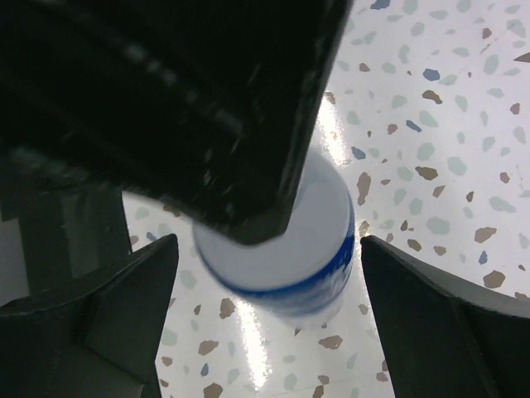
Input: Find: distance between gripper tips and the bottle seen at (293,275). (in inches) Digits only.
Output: 2.0
